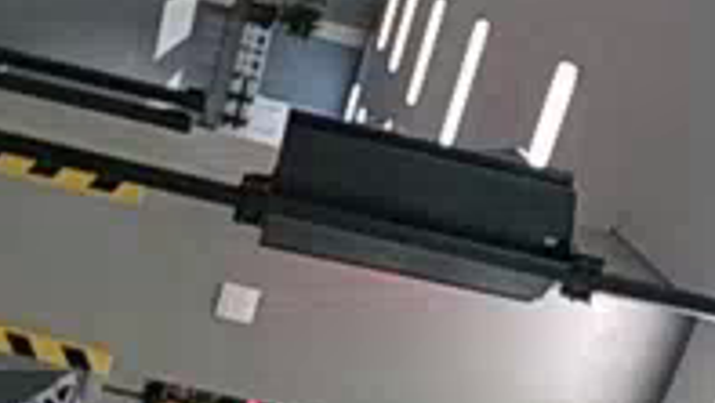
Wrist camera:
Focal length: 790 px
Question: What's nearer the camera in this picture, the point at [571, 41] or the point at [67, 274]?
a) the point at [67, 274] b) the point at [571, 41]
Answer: a

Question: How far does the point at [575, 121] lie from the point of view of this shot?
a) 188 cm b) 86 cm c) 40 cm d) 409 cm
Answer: d

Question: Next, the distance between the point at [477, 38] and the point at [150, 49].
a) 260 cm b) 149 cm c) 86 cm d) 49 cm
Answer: a

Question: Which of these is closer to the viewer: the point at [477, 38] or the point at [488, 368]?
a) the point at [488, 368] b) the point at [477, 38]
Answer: a

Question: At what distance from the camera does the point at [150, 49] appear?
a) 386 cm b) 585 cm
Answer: b

